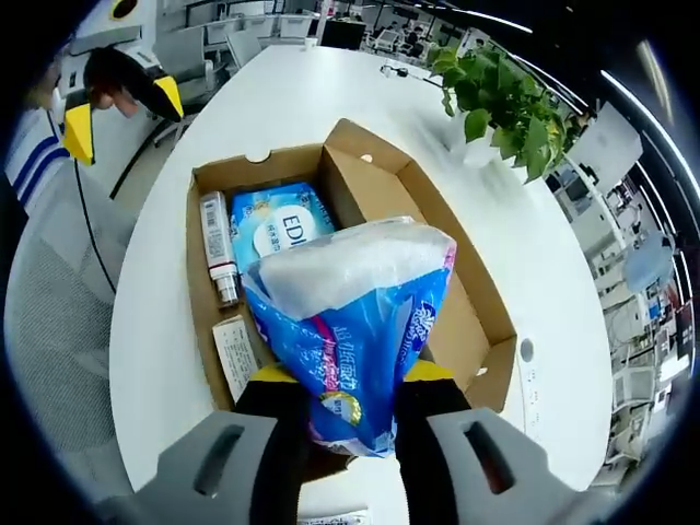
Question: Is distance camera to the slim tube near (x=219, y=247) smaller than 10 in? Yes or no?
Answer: yes

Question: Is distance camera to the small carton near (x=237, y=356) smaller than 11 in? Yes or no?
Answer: yes

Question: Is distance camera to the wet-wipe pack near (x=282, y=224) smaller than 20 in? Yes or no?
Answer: yes

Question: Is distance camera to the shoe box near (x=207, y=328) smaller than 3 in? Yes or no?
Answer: no

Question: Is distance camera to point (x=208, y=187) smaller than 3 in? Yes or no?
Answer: no

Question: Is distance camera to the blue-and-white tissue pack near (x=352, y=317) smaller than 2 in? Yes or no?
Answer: no

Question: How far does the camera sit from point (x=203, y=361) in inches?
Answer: Around 4.7 in.

